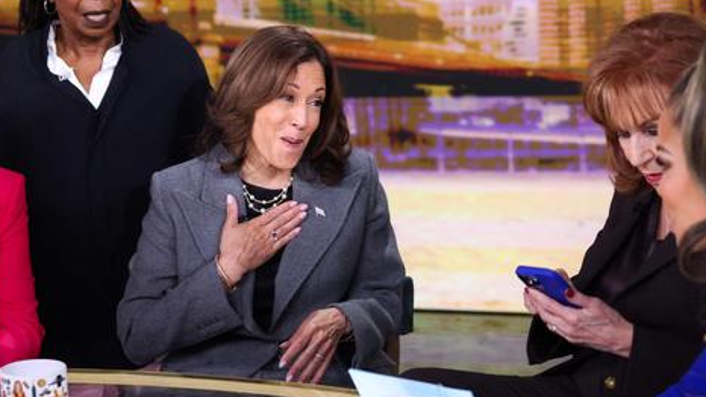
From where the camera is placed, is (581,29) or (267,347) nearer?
(267,347)

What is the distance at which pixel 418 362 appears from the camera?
4909mm

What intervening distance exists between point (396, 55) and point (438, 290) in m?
1.09

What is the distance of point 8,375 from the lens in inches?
66.1

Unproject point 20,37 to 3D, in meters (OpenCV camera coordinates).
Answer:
(-0.80, -0.39, 2.93)

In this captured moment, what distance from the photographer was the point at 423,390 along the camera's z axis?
1.49 metres

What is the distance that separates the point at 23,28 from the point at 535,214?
3078 millimetres

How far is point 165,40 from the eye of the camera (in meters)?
2.95

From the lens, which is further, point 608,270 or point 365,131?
point 365,131

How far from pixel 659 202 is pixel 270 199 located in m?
0.79

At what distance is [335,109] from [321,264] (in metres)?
0.33

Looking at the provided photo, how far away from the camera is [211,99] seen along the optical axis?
9.00 feet

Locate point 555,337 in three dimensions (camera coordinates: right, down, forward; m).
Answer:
(0.39, 0.27, 2.35)

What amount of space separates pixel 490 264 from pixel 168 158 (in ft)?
9.43

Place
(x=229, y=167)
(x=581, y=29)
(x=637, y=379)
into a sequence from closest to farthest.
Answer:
1. (x=637, y=379)
2. (x=229, y=167)
3. (x=581, y=29)

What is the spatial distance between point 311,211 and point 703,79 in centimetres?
128

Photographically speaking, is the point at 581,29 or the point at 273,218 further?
the point at 581,29

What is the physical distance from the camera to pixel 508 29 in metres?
5.47

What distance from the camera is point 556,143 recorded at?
5.47m

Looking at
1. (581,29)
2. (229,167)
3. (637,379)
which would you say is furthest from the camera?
(581,29)

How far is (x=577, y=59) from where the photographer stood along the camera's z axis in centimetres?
539

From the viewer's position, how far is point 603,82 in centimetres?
213

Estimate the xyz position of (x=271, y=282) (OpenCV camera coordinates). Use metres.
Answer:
(-0.16, 0.17, 2.48)
